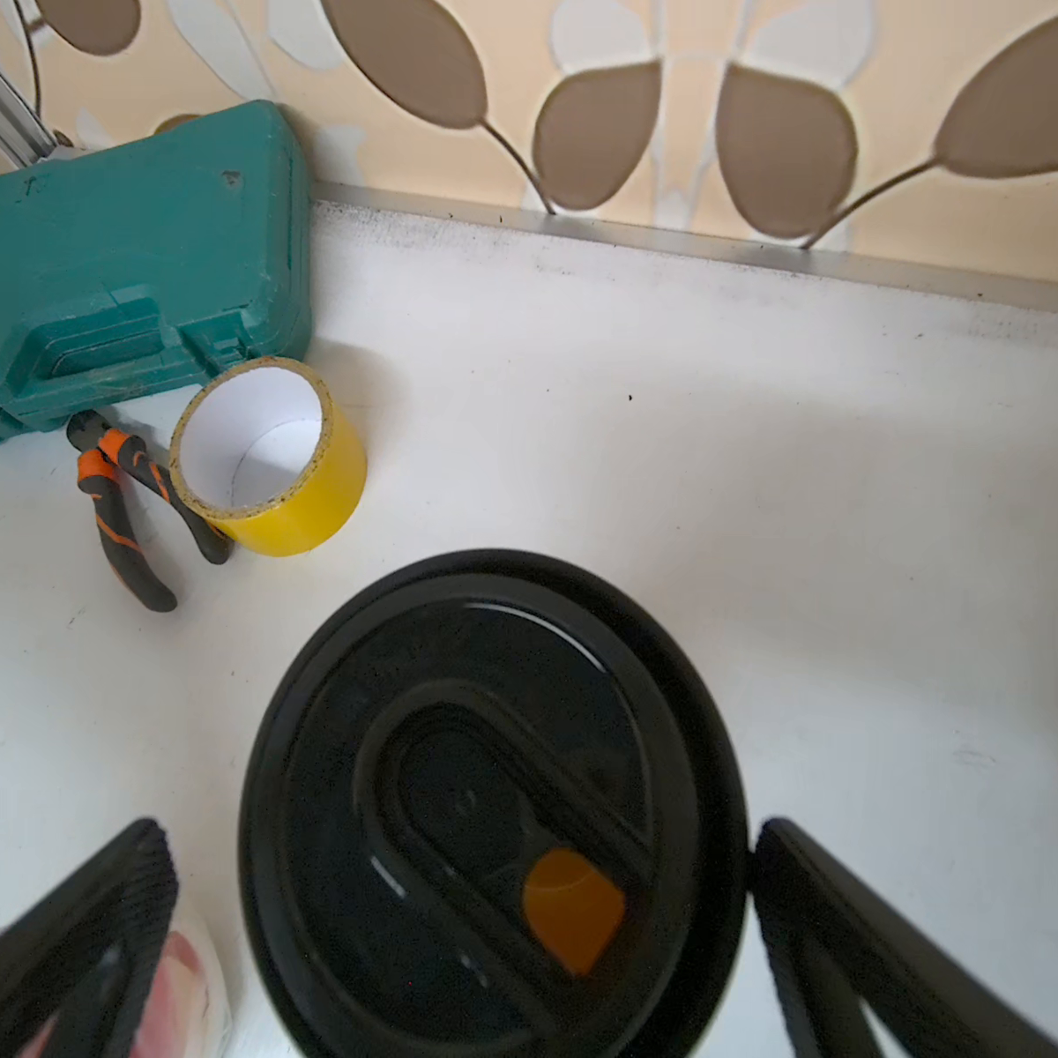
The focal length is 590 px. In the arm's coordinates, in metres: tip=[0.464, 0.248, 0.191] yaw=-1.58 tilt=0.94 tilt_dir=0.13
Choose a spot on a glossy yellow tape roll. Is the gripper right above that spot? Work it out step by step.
Glossy yellow tape roll: pixel (268, 453)
Going straight down, the gripper lands at: (457, 857)
Offset right in the image ≈ -0.146 m
Offset up in the image ≈ 0.192 m
Image right, in the arm's axes = (cos(yaw), sin(yaw)) = (cos(-1.58), sin(-1.58)) = (-0.009, -1.000)
Image up, in the arm's axes = (-sin(yaw), cos(yaw)) = (1.000, -0.009)
Move = offset right × image right + offset up × image up = -0.146 × (-0.009, -1.000) + 0.192 × (1.000, -0.009) = (0.193, 0.144) m
Goal = tip + move = (0.464, 0.248) + (0.193, 0.144) = (0.657, 0.392) m
Distance to move = √(0.193² + 0.144²) = 0.241 m
Lined up (within 0.02 m)? 0.241 ≥ 0.02, so no
